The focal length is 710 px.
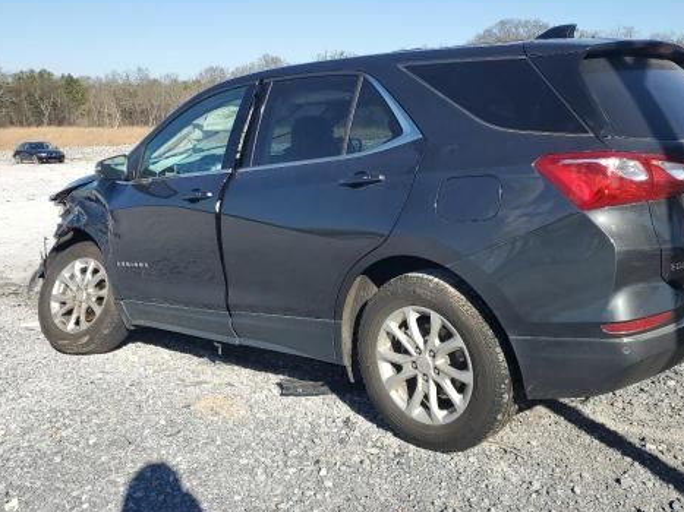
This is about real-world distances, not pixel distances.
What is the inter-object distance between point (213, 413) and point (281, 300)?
768 mm

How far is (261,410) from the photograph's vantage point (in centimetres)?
395

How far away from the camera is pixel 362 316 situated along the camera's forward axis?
3.49 meters

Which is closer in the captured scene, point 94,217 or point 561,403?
point 561,403

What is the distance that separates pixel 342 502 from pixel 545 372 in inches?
39.7

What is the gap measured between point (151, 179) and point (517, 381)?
2.64 m

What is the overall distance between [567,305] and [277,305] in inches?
62.1

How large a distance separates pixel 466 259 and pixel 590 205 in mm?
562

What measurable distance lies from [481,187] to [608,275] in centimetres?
64

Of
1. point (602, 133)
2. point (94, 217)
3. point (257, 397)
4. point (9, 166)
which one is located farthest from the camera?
point (9, 166)

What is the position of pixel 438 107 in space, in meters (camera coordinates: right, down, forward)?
(0.45, -0.69, 3.26)

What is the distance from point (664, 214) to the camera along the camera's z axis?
280 centimetres

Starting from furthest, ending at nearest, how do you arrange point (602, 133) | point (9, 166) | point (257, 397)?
point (9, 166)
point (257, 397)
point (602, 133)

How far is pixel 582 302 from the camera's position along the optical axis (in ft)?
9.21

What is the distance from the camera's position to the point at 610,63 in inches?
123

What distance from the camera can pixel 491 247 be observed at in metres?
2.96

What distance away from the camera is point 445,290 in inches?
123

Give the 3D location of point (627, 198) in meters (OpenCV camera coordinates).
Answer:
(1.12, -0.23, 2.76)

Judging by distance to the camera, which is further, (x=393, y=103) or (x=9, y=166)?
(x=9, y=166)

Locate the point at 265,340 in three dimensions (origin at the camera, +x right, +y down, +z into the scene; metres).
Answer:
(-0.42, 0.46, 3.94)

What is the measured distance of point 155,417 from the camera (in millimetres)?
3949

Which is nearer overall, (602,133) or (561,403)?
(602,133)

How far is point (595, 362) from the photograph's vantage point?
2837mm
